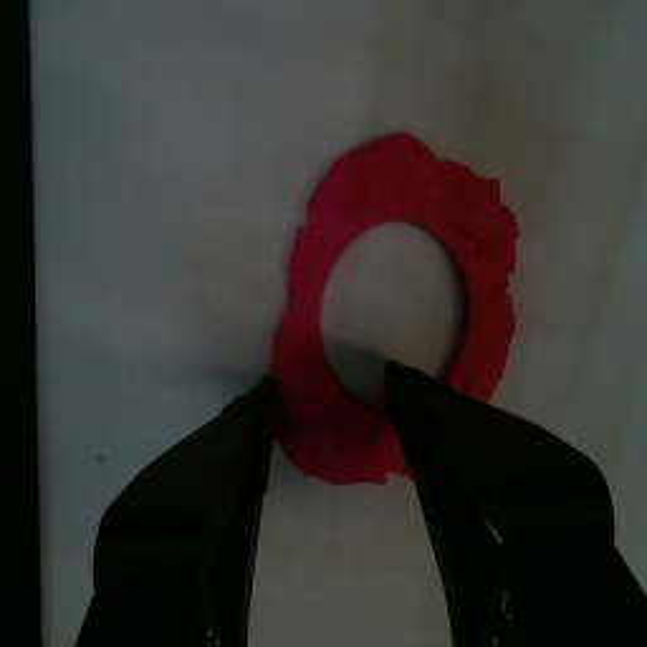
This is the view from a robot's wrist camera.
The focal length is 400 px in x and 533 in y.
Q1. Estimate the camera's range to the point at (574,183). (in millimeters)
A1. 146 millimeters.

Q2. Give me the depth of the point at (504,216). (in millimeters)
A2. 141 millimeters.

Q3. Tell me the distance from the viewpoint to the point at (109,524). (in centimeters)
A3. 7.1 centimeters.

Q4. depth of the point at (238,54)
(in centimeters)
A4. 12.6 centimeters.

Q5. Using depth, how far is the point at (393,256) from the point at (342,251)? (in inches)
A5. 0.8 inches.

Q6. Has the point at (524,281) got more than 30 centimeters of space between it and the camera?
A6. No.

